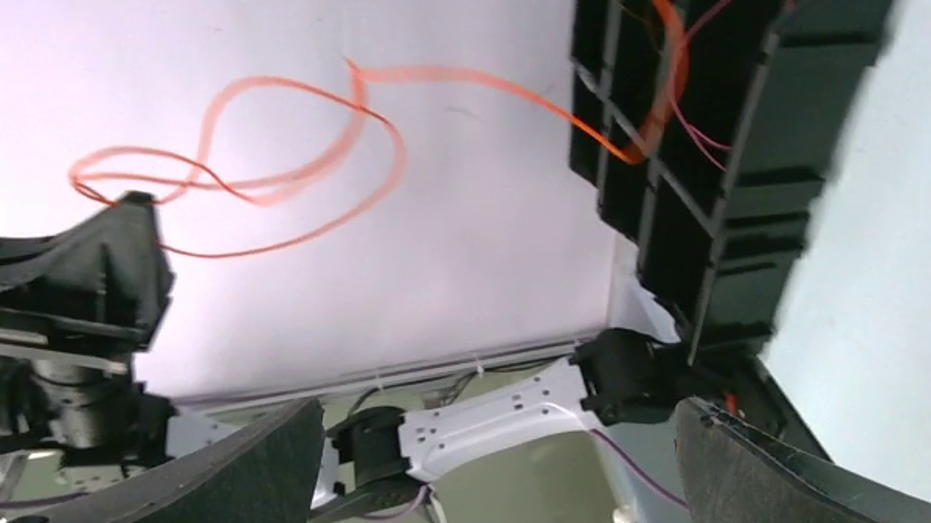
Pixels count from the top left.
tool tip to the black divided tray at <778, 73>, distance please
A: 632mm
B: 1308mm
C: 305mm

C

